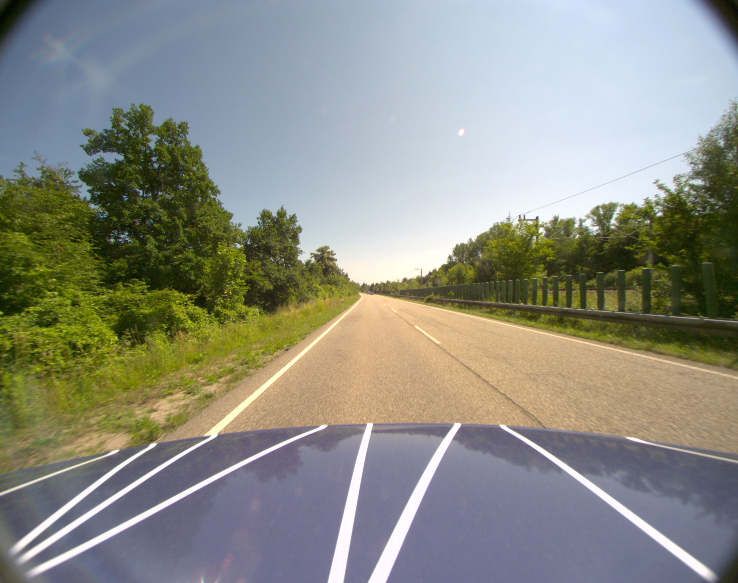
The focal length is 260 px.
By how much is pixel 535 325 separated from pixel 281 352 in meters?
9.47

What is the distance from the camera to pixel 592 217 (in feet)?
250

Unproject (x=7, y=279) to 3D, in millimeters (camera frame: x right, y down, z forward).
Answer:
(-6080, -241, 4345)

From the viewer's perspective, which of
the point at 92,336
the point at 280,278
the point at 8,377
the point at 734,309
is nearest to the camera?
the point at 8,377

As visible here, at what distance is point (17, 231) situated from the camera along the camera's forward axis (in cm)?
1322

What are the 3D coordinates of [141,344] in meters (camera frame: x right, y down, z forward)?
(-5.91, 1.30, 6.68)

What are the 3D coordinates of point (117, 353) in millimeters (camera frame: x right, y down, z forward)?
(-5387, 1250, 5515)

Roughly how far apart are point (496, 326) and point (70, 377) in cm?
1251

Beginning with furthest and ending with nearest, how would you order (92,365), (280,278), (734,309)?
(280,278) > (734,309) > (92,365)

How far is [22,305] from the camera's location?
482 centimetres

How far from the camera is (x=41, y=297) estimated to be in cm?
524

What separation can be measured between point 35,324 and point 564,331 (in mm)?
13365

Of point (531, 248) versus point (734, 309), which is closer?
point (734, 309)

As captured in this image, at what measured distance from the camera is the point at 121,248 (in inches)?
859

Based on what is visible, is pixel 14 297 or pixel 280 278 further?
pixel 280 278

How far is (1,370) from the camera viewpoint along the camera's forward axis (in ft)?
13.1

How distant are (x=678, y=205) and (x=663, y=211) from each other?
434 mm

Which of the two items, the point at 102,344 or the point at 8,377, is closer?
the point at 8,377

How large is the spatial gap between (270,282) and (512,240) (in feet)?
105

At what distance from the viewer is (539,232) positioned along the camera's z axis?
61.7ft

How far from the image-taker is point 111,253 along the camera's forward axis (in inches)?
749

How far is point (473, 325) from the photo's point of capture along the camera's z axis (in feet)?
37.9

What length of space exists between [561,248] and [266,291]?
61599mm
